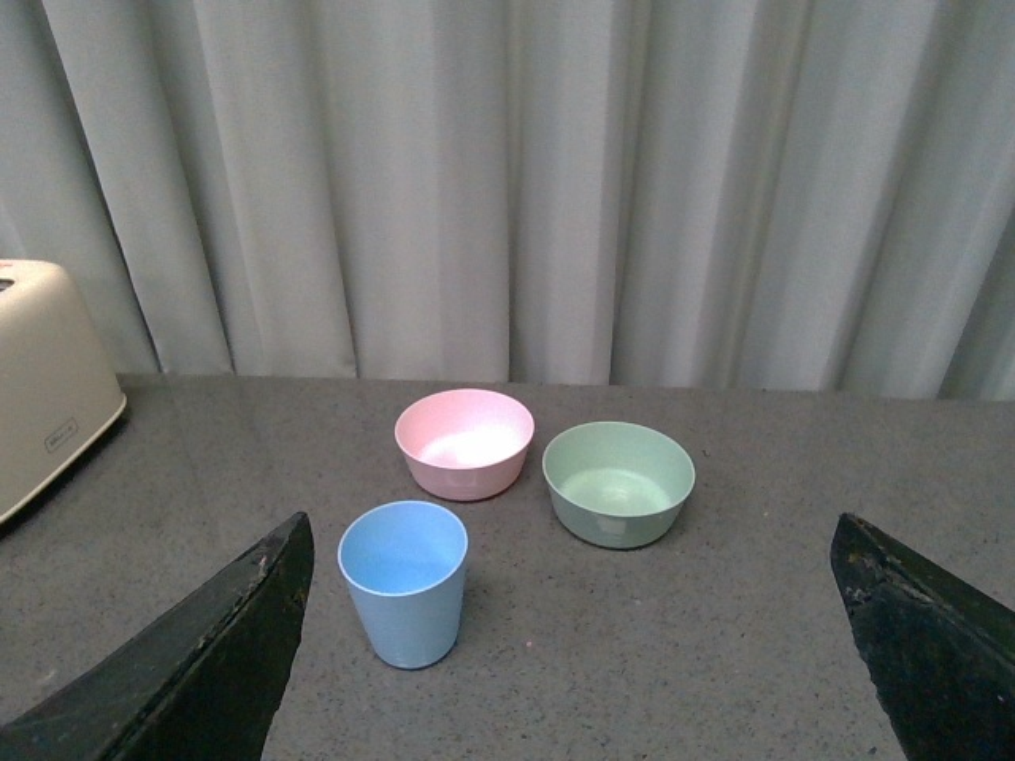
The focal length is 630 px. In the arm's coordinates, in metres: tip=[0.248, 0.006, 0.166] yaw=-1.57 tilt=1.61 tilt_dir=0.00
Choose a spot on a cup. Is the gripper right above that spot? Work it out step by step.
Cup: pixel (403, 550)
Going straight down, the gripper lands: below the picture
Offset right in the picture ≈ -0.084 m
Offset up in the picture ≈ 0.239 m
Picture right, in the arm's axes = (cos(yaw), sin(yaw)) = (cos(-1.57), sin(-1.57)) = (0.001, -1.000)
Picture up, in the arm's axes = (-sin(yaw), cos(yaw)) = (1.000, 0.001)
Move = offset right · picture right + offset up · picture up = -0.084 · (0.001, -1.000) + 0.239 · (1.000, 0.001) = (0.239, 0.084) m
Goal = tip + move = (0.248, 0.006) + (0.239, 0.084) = (0.487, 0.090) m
Length of the move = √(0.239² + 0.084²) = 0.253 m
Lined up (within 0.02 m)? 0.253 ≥ 0.02, so no
